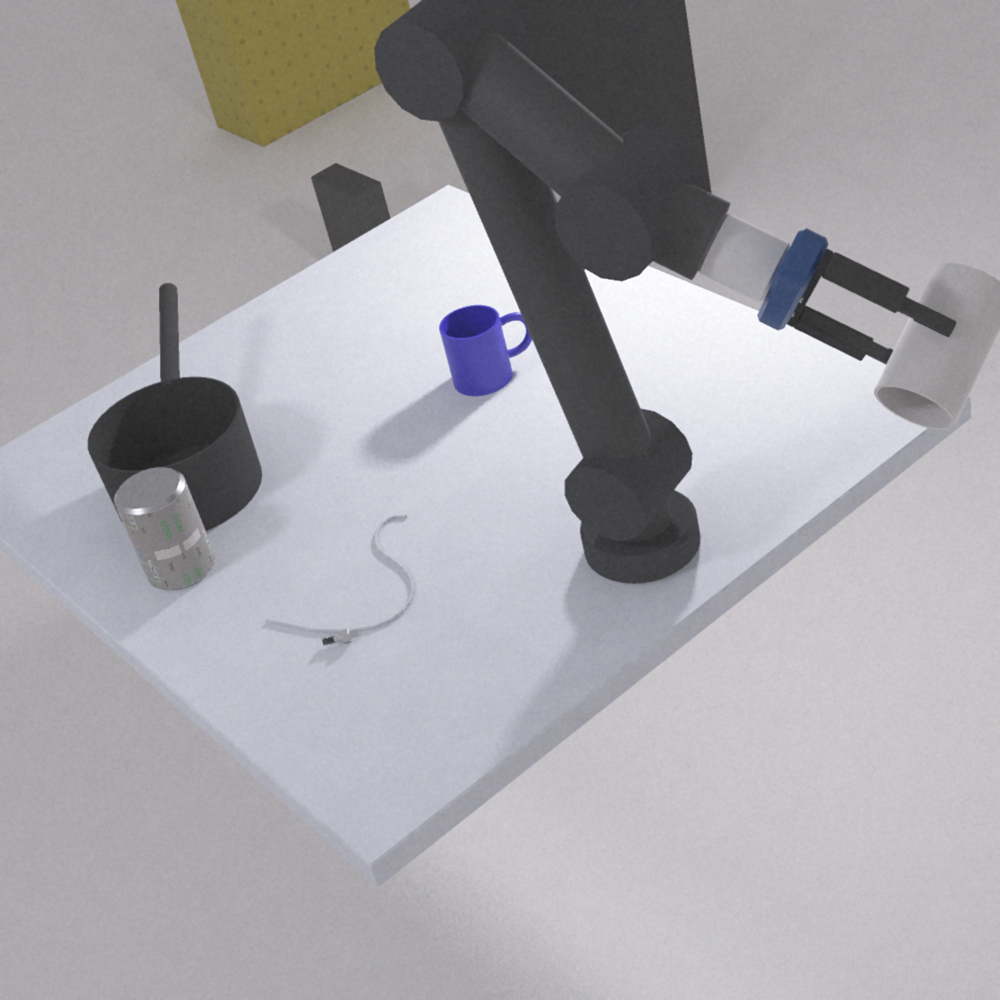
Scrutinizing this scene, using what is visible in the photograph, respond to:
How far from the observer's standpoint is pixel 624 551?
1.632 metres

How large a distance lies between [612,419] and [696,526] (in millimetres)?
157

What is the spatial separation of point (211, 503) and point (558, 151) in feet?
2.159

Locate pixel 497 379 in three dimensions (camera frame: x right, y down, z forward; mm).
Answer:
(-3, -136, 1936)

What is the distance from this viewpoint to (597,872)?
245.5cm

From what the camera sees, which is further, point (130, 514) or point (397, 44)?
point (130, 514)

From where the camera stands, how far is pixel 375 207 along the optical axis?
3.698 m

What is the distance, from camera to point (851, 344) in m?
1.394

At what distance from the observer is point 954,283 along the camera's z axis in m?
1.306

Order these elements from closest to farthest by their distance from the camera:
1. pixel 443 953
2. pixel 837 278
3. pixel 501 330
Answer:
pixel 837 278 → pixel 501 330 → pixel 443 953

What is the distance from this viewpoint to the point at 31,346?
3959mm

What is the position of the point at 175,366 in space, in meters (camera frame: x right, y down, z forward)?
(-0.366, -0.150, 1.940)

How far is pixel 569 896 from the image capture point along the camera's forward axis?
2432 mm

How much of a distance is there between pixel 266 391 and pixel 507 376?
0.984ft

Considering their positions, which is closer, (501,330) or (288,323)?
(501,330)

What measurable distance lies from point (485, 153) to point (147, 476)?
54.3 centimetres

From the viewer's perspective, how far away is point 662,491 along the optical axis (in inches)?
62.94
